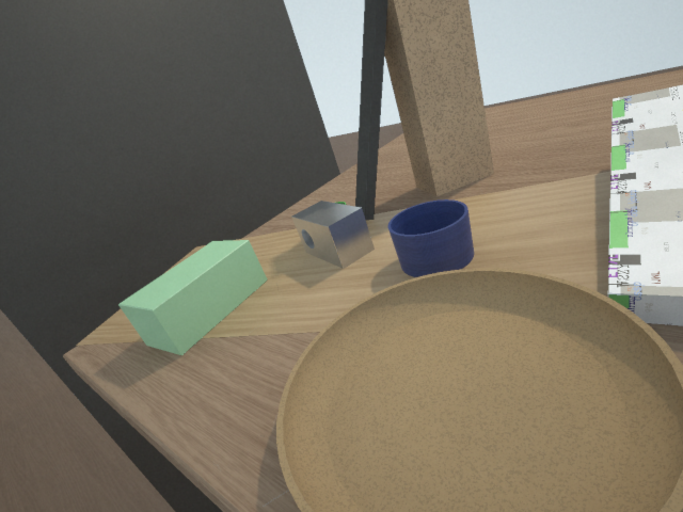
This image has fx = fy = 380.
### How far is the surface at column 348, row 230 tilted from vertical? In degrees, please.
0 deg.

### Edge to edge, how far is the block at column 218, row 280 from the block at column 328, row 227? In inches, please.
2.1 in.

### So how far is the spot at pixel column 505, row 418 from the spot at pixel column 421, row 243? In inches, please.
5.5 in.

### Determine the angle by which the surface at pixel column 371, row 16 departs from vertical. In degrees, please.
20 deg.

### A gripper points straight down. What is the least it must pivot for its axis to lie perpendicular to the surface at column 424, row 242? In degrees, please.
88 deg.

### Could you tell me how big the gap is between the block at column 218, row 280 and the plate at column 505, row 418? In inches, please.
5.4 in.

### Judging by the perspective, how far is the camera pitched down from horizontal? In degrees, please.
25 deg.

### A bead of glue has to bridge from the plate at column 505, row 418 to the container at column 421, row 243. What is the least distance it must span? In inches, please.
1.1 in.

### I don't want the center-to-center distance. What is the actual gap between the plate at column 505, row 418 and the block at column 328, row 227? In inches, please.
3.8 in.

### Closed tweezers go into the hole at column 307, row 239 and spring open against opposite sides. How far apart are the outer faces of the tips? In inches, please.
0.9 in.

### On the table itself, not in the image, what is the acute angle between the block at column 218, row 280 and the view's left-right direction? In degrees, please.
58 deg.

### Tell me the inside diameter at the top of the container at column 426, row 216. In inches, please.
2.4 in.

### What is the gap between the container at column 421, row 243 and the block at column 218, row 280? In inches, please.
5.5 in.

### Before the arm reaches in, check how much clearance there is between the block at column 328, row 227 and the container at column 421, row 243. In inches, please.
1.6 in.

